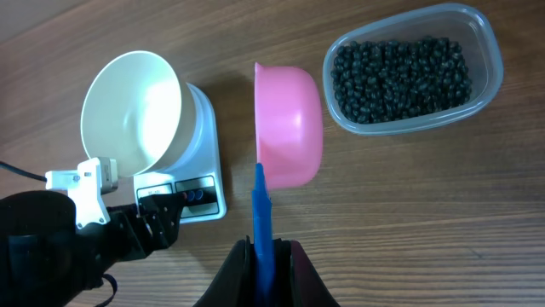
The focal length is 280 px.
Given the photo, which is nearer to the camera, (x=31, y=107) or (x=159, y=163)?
(x=159, y=163)

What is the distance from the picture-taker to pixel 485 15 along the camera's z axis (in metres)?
0.323

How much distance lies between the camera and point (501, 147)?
30.1 cm

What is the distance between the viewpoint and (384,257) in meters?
0.326

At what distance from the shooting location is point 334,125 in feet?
1.200

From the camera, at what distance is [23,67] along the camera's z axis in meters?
0.615

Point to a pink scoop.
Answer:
(289, 137)

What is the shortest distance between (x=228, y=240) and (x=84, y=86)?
42.3 cm

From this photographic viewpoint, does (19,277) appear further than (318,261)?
No

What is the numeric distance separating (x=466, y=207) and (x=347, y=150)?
144 mm

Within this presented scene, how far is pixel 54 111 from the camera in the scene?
1.839 ft

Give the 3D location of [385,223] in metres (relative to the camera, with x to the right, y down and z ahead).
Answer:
(0.139, 0.085, 0.330)

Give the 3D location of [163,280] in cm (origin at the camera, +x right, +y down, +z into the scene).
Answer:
(-16.3, 19.5, 42.2)

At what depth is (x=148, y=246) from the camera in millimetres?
325

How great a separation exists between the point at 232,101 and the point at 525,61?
1.190 feet

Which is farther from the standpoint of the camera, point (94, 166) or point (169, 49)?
point (169, 49)

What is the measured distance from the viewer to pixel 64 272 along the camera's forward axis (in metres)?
0.245

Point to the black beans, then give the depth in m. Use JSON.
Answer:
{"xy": [400, 72], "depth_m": 0.303}

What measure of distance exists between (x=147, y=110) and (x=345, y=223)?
1.075ft
